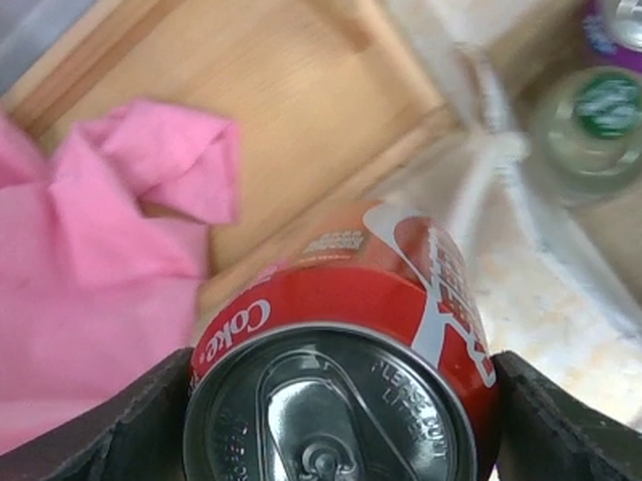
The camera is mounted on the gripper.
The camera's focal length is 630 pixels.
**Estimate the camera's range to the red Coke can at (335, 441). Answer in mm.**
111mm

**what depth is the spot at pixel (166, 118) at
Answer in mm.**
486mm

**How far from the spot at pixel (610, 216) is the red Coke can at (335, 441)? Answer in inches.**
13.7in

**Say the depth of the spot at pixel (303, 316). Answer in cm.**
10.9cm

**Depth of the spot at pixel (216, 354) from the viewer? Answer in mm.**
113mm

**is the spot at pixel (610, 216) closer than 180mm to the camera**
No

